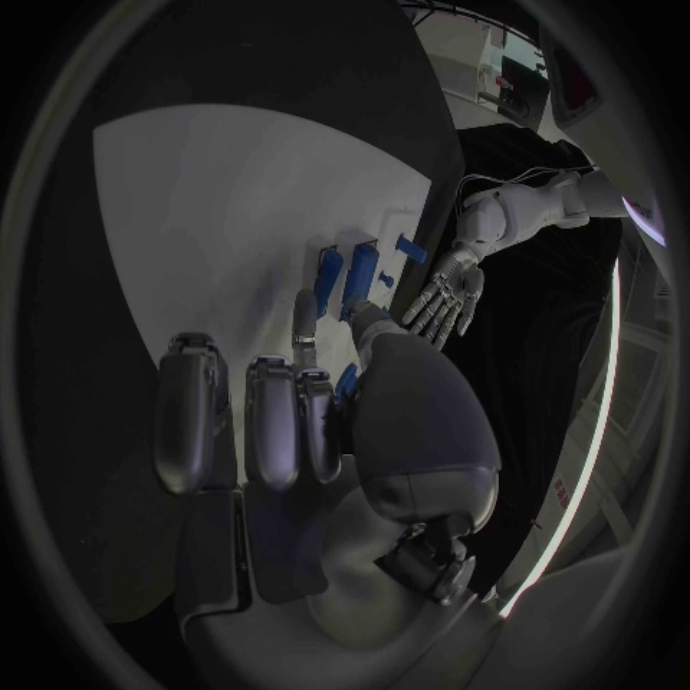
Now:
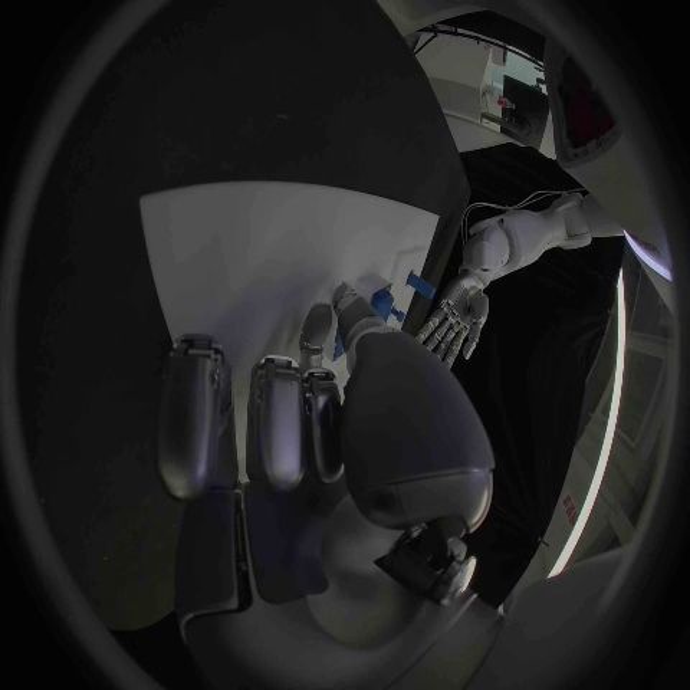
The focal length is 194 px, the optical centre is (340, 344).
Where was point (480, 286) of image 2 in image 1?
[475, 260]
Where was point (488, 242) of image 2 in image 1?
[483, 213]
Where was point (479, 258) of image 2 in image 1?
[474, 229]
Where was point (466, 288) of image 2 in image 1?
[460, 261]
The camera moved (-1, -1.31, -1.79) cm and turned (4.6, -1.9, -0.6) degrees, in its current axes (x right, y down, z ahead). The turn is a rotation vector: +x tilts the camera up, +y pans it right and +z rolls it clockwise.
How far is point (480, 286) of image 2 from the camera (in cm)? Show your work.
Same point in image 1: (475, 260)
Lens distortion: too large to triangulate
Estimated depth: about 35.7 cm
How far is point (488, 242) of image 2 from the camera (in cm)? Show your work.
Same point in image 1: (483, 213)
Lens distortion: too large to triangulate
Estimated depth: about 32.1 cm
